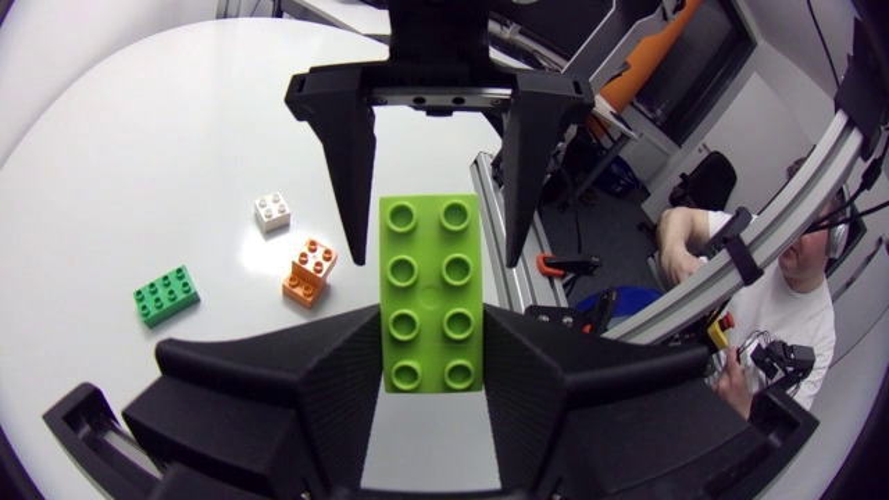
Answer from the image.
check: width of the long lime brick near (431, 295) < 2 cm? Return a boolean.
false
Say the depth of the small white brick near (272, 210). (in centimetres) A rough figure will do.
roughly 30 cm
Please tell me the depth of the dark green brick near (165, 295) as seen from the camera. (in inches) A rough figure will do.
roughly 8 in
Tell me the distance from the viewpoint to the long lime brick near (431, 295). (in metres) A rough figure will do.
roughly 0.10 m
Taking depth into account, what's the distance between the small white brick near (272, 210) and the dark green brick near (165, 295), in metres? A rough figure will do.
roughly 0.14 m
